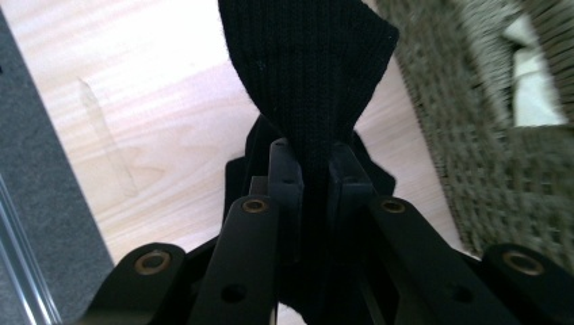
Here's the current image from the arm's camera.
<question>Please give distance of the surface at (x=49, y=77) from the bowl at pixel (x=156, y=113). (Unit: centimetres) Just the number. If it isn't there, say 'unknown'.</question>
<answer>unknown</answer>
<question>What depth does the camera see the surface at (x=535, y=80) at, in centimetres? Just the number.</question>
<answer>19.1</answer>
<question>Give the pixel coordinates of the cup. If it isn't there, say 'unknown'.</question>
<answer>unknown</answer>
<question>How far is the black knitted sock from where the picture was taken, in centimetres? Just the number. If it isn't there, say 'unknown'.</question>
<answer>8.9</answer>
<question>Now find how far the surface at (x=179, y=159) is from the surface at (x=150, y=299). (Unit: centimetres) Just the number.</question>
<answer>16.9</answer>
